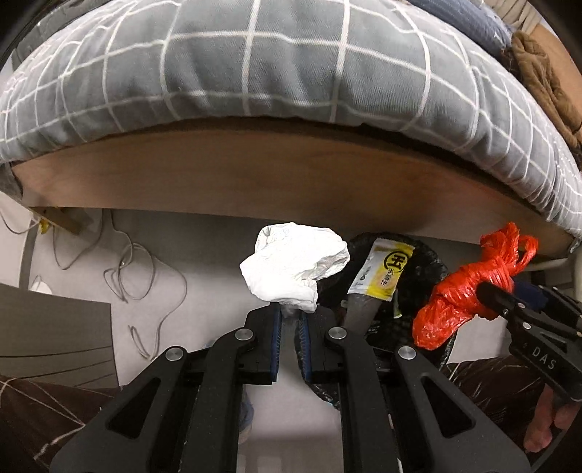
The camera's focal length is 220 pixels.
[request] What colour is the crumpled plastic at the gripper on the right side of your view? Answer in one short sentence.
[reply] The crumpled plastic is red.
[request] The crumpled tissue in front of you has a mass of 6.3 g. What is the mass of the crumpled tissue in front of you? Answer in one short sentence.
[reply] The crumpled tissue has a mass of 6.3 g.
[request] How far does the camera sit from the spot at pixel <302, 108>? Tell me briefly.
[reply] The camera is 10.5 centimeters from the spot at pixel <302, 108>.
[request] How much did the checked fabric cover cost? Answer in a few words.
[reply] Can't tell from the photo.
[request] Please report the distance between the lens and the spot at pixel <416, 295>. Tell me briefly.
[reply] Maybe 36.0 centimeters.
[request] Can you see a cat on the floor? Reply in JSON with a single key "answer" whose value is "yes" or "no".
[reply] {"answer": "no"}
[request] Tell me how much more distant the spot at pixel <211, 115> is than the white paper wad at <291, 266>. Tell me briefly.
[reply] Estimated 2.2 centimeters.
